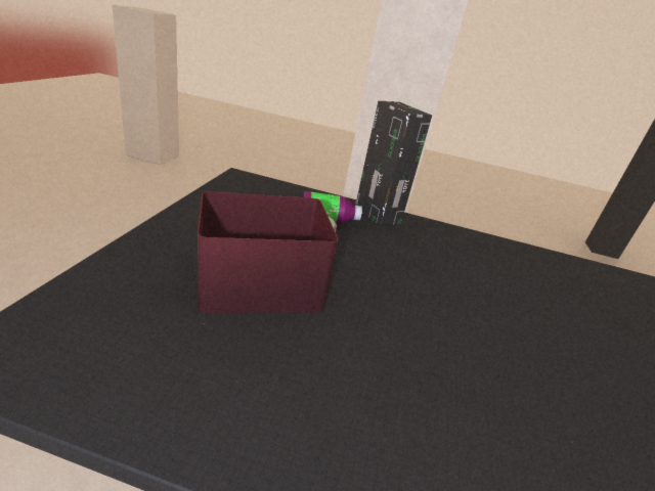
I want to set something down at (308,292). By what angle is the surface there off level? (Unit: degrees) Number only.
90
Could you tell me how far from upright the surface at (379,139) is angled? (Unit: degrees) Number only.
0
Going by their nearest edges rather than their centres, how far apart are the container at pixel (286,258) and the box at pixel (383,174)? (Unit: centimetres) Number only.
24
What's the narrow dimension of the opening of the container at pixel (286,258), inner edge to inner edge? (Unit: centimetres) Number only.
14
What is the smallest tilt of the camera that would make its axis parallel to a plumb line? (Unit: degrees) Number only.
60
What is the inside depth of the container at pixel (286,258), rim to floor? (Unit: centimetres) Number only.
12
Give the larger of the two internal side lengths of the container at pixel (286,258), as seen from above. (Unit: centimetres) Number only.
18
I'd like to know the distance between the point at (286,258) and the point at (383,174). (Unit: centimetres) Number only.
40
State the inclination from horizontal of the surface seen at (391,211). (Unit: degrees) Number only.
90
